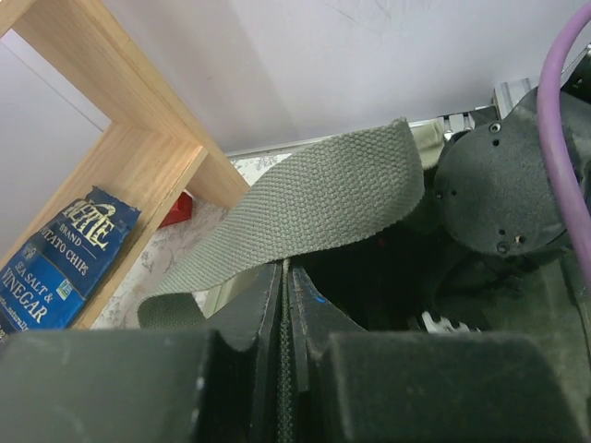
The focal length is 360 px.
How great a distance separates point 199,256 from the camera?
143mm

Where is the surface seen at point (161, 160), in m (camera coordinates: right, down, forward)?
(-0.157, -0.080, 0.446)

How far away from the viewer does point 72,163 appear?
2.321 feet

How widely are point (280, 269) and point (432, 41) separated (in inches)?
20.51

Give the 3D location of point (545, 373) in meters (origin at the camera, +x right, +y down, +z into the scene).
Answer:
(0.022, 0.013, 0.031)

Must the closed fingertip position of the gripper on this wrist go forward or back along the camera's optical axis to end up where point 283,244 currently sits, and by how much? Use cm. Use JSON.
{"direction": "back", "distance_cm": 2.3}

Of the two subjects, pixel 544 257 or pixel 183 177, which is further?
pixel 183 177

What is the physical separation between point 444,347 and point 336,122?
0.676 m

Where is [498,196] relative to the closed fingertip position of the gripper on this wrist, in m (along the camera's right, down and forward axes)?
(0.089, -0.030, 0.001)

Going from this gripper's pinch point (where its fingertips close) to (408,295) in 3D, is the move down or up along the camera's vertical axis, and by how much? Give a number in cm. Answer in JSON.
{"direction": "down", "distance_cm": 2.8}

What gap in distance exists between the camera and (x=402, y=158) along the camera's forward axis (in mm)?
129

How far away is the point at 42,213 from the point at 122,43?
11.30 inches

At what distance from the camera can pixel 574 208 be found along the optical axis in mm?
127

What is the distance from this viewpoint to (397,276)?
236 mm

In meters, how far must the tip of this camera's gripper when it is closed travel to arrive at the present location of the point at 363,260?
0.102

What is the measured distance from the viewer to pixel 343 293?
0.758ft

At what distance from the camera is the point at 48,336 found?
0.110ft

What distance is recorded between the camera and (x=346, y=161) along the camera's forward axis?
0.129 meters

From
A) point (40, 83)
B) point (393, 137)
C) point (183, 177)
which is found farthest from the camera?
point (40, 83)

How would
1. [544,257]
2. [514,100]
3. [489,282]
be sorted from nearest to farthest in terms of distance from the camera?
[544,257] → [489,282] → [514,100]

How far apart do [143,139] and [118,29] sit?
183 millimetres

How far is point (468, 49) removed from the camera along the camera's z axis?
1.701ft

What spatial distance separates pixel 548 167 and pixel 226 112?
0.612 meters

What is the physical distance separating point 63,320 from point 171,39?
0.427 metres

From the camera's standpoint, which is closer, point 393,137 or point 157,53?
point 393,137

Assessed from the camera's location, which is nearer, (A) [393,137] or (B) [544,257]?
(A) [393,137]

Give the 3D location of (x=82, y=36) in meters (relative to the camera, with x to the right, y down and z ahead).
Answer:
(-0.192, -0.176, 0.334)
